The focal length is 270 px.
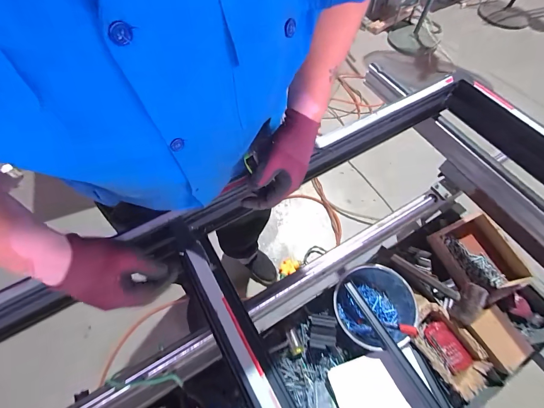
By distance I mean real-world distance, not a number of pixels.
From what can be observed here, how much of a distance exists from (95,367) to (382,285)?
129.6cm

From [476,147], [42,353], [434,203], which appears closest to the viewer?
[476,147]

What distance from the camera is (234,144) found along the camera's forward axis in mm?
328

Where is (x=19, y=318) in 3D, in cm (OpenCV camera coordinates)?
(-41.3, 18.7, 44.2)

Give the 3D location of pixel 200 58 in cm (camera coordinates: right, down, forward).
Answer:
(-5.8, -11.7, 21.8)

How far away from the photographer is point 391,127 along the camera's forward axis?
658 millimetres

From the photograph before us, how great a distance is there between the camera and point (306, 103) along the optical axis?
385 mm

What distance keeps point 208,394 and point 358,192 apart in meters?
1.372

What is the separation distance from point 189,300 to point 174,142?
116.5 cm

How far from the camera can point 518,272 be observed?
2.487 ft

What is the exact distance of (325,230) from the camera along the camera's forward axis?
1.540 m

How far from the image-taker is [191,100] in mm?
247

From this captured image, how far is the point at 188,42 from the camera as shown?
0.666 ft

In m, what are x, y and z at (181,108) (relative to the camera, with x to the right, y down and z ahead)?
(-0.083, -0.088, 0.248)

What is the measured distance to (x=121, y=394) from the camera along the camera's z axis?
1.711 feet

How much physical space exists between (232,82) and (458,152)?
2.196 feet

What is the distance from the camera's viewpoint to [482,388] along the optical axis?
0.667 metres

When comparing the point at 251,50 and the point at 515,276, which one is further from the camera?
the point at 515,276

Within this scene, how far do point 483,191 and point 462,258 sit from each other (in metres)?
0.235

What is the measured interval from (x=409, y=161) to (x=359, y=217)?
44.4cm

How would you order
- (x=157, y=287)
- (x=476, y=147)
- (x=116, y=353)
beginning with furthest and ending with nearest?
(x=116, y=353) > (x=476, y=147) > (x=157, y=287)

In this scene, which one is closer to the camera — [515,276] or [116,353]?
[515,276]

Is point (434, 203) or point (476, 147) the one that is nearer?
point (476, 147)
